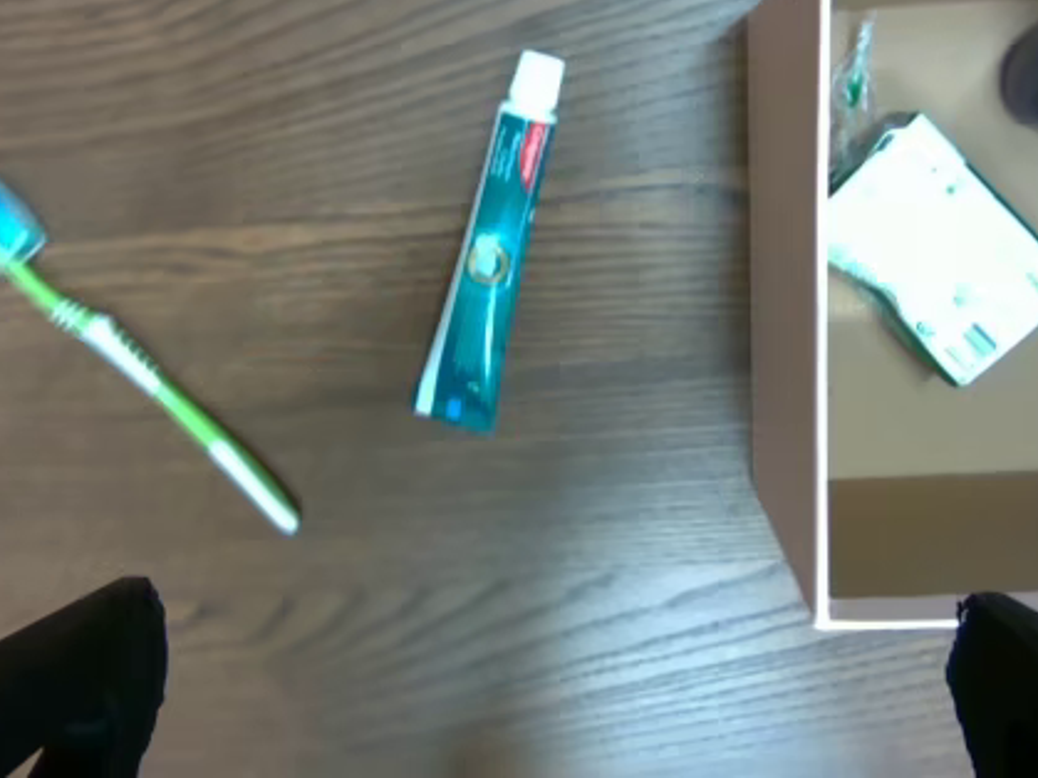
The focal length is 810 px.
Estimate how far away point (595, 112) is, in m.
0.301
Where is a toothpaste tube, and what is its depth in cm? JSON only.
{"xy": [457, 390], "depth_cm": 31.5}
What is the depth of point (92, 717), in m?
0.081
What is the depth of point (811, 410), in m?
0.225
